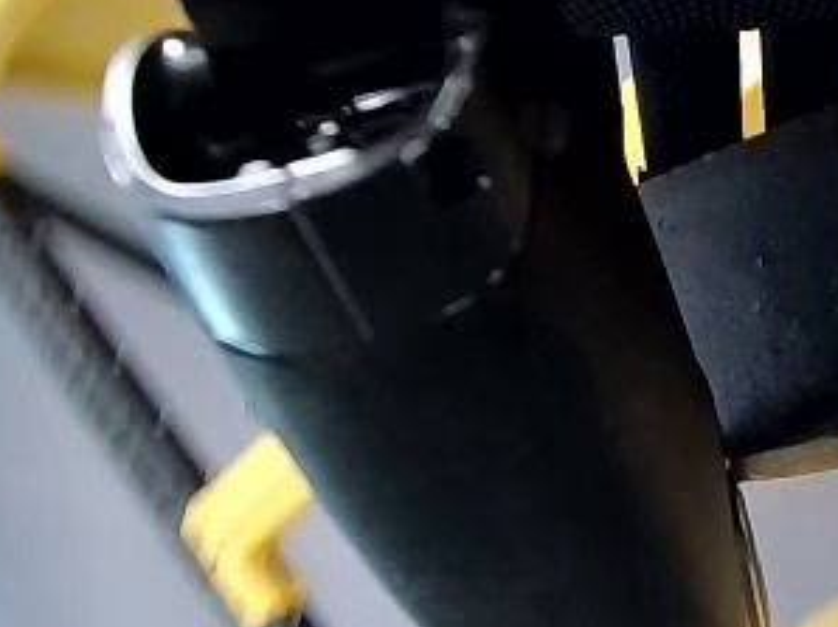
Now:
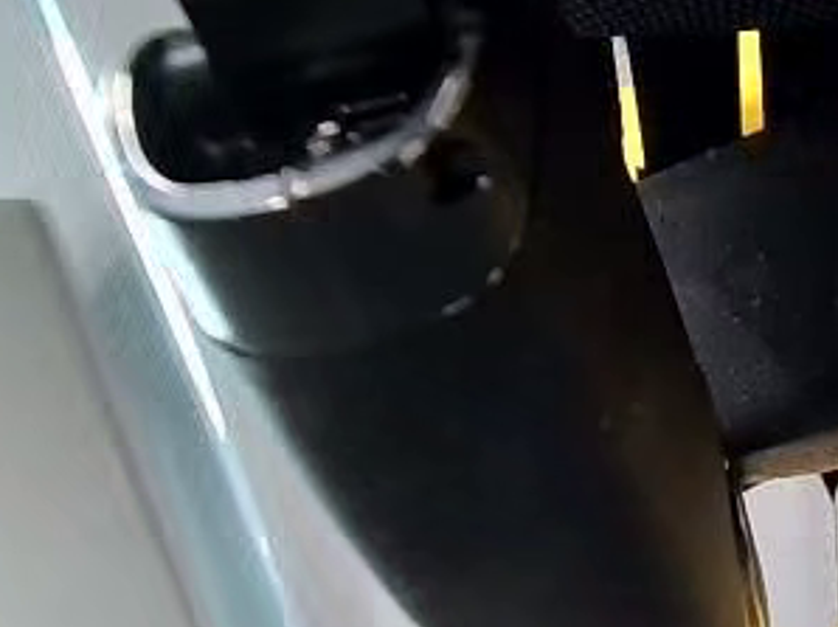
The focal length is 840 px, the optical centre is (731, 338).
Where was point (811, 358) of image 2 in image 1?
moved
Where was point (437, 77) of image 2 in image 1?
on the gripper
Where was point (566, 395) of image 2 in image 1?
on the gripper
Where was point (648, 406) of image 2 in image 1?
on the gripper
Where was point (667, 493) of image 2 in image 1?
on the gripper
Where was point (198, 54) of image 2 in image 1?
on the gripper
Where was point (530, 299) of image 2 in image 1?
on the gripper
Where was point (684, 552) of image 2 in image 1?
on the gripper
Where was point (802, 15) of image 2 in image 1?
on the gripper
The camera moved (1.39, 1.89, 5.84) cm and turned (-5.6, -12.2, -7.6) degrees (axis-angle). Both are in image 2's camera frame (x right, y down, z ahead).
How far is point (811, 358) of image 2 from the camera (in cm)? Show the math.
In image 1: it moved, so can't triangulate
Depth ≈ 8.6 cm
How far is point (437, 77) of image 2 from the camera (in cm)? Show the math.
In image 1: it moves with the camera, so can't triangulate
Depth ≈ 5.5 cm
